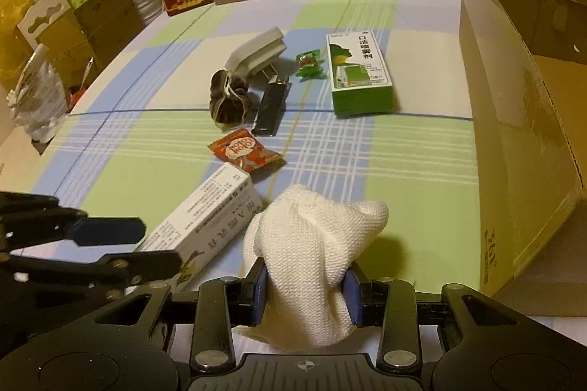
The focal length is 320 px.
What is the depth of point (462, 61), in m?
0.328
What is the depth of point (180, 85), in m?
0.398
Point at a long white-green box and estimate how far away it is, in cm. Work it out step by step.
Location: (360, 77)
Edge pixels: (329, 76), (387, 69)
Apparent size = √((387 − 329)² + (76 − 69)²) = 58 px
Physical size ≈ 5.6 cm
Distance from the camera = focal length × physical size / apparent size = 320 × 5.6 / 58 = 30.9 cm
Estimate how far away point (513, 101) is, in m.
0.142
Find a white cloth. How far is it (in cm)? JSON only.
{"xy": [307, 237], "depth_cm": 13.3}
